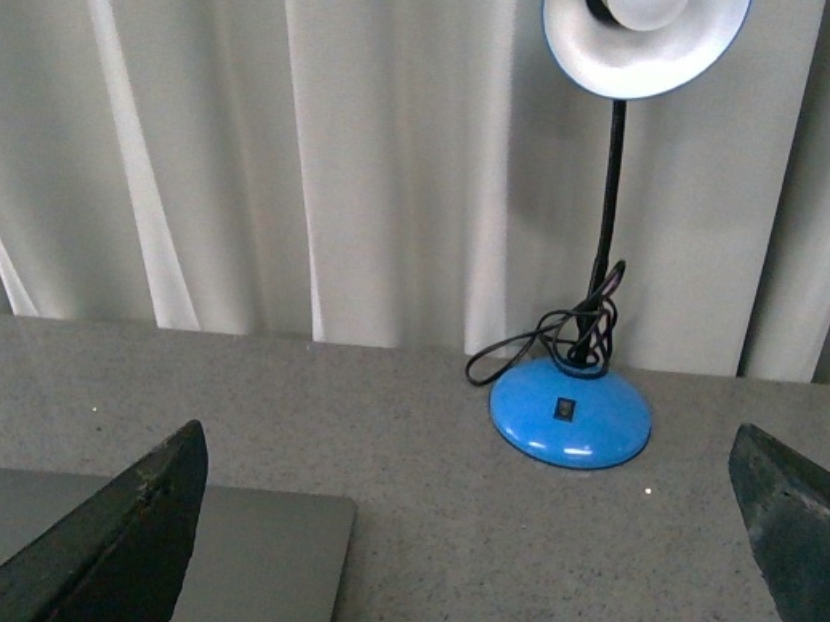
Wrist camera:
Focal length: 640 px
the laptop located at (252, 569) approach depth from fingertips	199 millimetres.
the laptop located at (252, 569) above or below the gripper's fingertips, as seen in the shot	Below.
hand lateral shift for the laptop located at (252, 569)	Left: 110 millimetres.
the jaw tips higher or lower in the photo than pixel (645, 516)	Higher.
